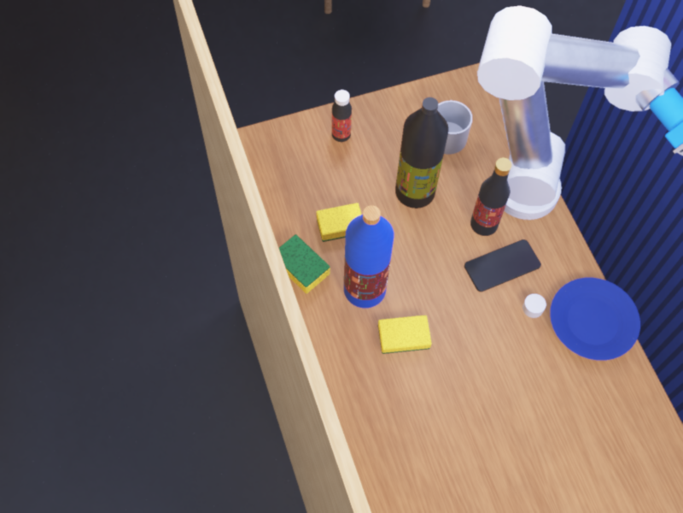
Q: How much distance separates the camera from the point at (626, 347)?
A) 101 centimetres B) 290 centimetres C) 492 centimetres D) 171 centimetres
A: D
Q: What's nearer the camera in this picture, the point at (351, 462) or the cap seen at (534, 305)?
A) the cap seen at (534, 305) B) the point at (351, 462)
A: B
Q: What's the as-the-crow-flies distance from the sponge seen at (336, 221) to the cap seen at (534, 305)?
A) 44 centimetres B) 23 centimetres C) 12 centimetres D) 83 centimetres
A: A
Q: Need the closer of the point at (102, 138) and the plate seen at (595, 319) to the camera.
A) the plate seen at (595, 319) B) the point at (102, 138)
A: A
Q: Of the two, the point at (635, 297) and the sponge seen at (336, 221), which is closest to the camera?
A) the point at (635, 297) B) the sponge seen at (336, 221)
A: B
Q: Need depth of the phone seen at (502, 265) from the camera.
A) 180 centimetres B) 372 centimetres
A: A
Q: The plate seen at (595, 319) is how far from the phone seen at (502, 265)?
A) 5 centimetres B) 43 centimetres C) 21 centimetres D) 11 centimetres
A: C
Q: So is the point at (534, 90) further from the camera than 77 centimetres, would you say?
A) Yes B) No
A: A
